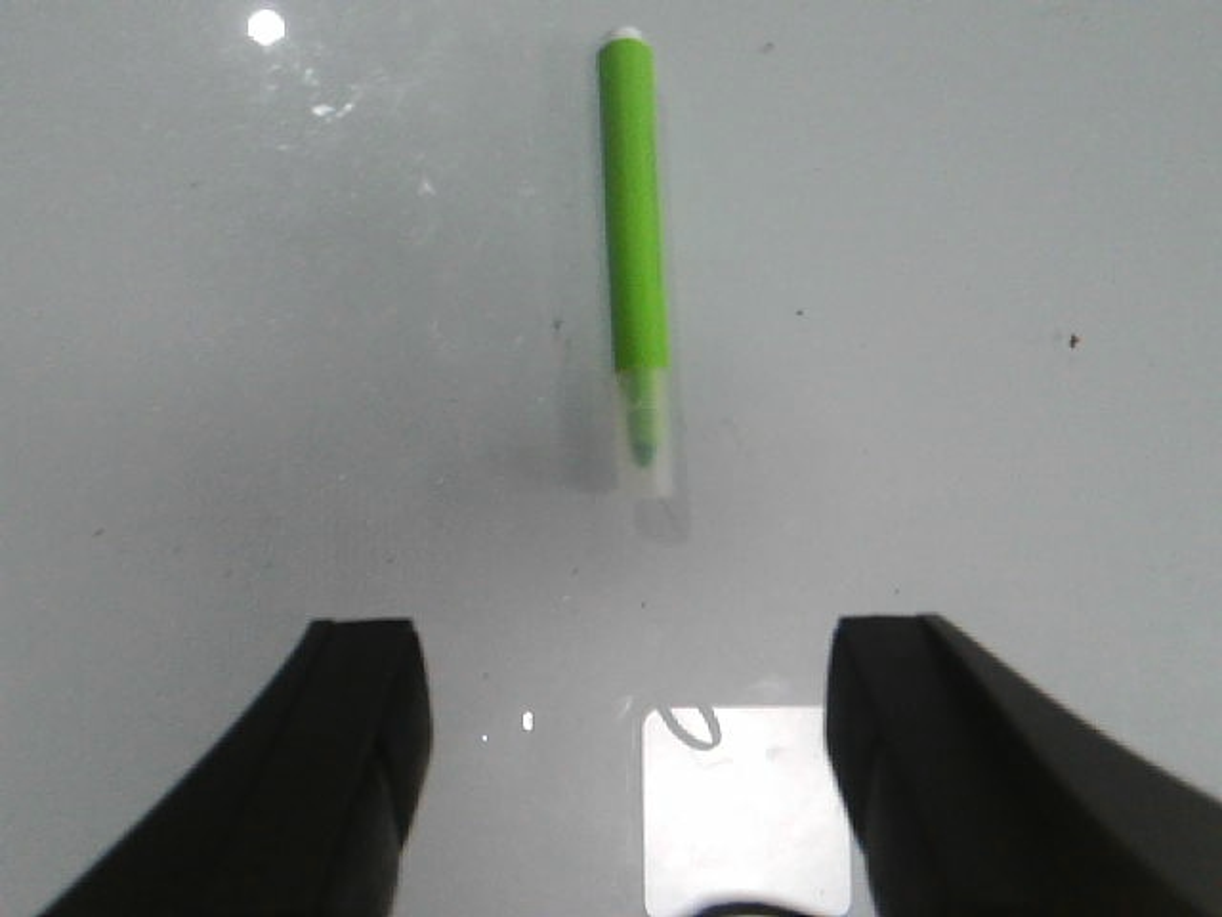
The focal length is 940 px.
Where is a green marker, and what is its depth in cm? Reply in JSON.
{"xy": [625, 58], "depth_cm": 27.8}
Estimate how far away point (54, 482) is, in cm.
26.7
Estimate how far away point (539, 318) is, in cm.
27.8
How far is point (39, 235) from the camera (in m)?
0.27
